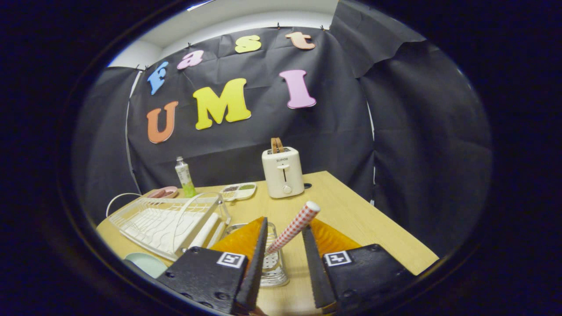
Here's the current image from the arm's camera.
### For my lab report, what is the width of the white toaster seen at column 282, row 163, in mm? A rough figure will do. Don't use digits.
one hundred twenty-four millimetres

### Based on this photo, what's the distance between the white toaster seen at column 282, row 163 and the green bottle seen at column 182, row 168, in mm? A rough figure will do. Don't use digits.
four hundred forty-eight millimetres

